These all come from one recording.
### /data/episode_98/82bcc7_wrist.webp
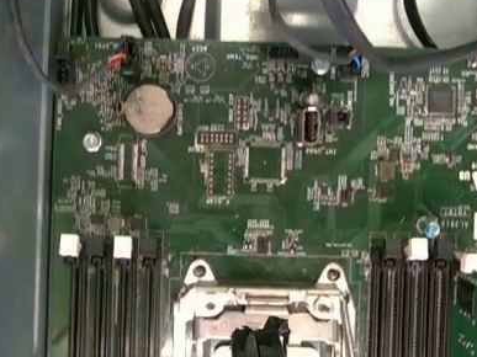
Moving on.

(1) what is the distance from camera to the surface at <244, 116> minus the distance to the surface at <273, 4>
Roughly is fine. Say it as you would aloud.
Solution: Fifty-two millimetres
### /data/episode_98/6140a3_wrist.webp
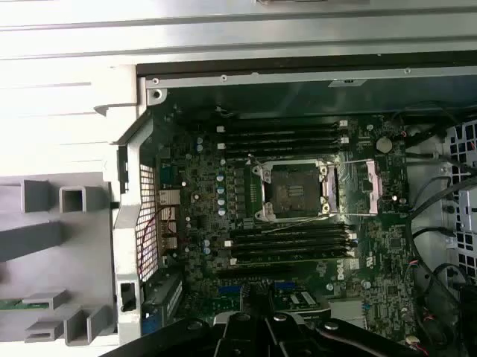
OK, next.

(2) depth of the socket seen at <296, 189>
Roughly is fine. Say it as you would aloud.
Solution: Three hundred sixty-three millimetres
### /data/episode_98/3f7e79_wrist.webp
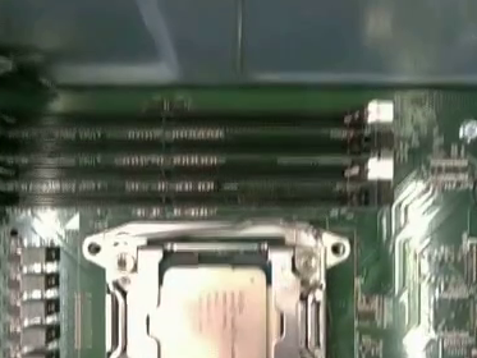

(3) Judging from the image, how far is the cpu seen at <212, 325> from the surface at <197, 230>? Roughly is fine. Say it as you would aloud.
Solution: Thirty-six millimetres
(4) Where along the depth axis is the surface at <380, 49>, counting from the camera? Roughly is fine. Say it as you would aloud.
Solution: One hundred seventy millimetres
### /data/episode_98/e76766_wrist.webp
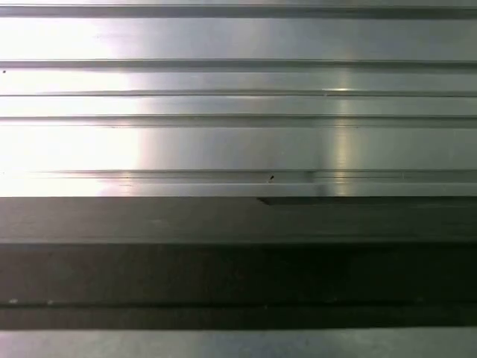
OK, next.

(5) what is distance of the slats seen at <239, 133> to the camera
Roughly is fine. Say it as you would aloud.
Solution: Two hundred twenty-two millimetres
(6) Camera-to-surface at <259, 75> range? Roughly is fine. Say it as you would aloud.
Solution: Two hundred eleven millimetres
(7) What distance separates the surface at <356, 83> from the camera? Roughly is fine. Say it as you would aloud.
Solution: Two hundred twelve millimetres
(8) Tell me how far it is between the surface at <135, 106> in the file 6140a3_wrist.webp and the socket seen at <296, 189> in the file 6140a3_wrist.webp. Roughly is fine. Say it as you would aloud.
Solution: Two hundred seventeen millimetres
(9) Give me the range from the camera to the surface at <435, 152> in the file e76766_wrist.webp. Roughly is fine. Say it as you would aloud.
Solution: Two hundred twenty-nine millimetres
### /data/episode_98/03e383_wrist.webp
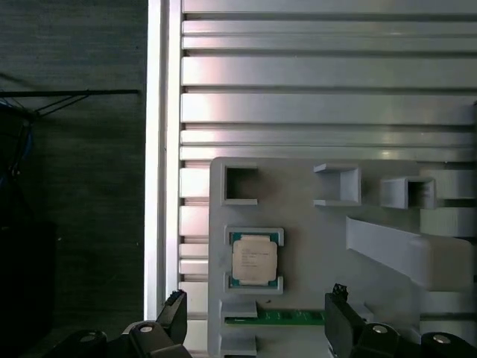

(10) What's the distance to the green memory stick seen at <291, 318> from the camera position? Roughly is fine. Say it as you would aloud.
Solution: Two hundred eighty-five millimetres
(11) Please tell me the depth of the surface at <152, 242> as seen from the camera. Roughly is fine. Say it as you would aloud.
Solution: Three hundred eleven millimetres
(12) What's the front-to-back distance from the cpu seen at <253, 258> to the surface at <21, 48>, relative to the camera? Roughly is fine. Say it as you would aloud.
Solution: Eight hundred ninety-nine millimetres
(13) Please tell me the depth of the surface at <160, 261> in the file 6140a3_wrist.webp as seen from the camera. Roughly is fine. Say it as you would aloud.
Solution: Three hundred twenty-seven millimetres
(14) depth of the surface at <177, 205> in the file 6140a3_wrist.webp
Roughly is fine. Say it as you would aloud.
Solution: Three hundred thirty-four millimetres
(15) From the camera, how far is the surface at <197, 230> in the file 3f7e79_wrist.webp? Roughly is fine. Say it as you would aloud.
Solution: One hundred ninety-five millimetres
